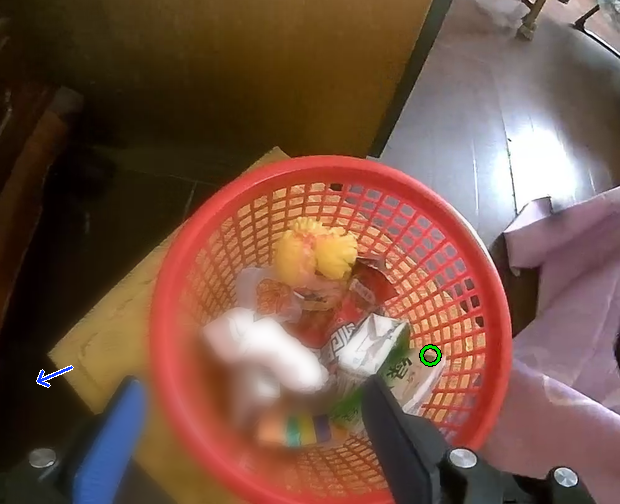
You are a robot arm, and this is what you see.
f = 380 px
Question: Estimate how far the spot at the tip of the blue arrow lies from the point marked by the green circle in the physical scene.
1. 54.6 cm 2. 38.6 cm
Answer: 1

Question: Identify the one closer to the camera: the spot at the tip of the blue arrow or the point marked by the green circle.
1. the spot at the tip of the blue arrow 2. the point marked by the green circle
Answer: 2

